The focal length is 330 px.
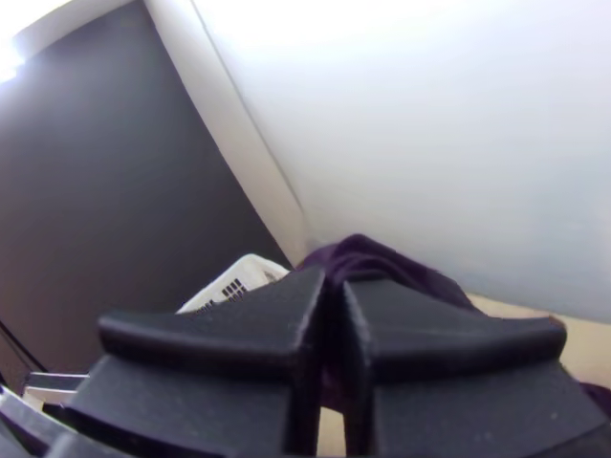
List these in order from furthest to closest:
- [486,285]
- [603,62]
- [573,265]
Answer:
[486,285], [573,265], [603,62]

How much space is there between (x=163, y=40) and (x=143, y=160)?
631 millimetres

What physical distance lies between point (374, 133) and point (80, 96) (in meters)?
1.455

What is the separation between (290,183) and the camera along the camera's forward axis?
1213 mm

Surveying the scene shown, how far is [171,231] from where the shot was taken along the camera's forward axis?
1.602m

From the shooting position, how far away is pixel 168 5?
108.8 centimetres

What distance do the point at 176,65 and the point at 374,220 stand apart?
1.266m

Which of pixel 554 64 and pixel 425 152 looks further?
pixel 425 152

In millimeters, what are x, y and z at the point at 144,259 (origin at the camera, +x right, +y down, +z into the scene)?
(-827, 178, 1551)

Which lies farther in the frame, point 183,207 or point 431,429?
point 183,207

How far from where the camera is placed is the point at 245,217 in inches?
70.78

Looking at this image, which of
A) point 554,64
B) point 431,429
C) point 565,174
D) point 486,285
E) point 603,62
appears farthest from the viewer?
point 486,285

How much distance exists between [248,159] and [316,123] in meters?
0.614

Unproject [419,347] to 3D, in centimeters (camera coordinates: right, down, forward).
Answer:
(1.4, 1.6, 3.9)

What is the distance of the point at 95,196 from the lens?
4.552ft

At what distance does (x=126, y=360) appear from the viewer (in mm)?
42

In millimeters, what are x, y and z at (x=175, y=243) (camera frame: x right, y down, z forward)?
(-676, 89, 1620)

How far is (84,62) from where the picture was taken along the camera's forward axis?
1211 mm

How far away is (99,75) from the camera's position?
127.4 cm

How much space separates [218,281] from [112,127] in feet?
3.100

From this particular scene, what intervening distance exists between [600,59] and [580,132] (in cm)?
12.0

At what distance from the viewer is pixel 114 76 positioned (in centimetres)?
131.6

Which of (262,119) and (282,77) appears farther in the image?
(262,119)
